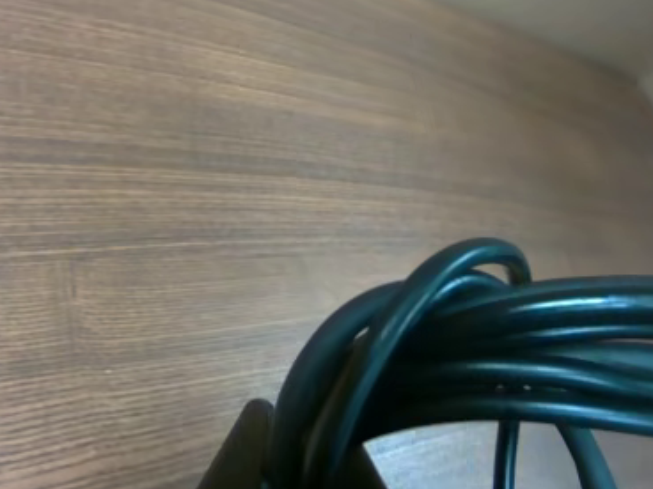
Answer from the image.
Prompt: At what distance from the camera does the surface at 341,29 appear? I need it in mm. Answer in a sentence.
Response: The surface at 341,29 is at a depth of 465 mm.

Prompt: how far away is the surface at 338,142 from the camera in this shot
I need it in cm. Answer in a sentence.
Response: The surface at 338,142 lies at roughly 40.2 cm from the camera.

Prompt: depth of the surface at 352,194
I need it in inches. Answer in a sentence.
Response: The camera is separated from the surface at 352,194 by 15.3 in.

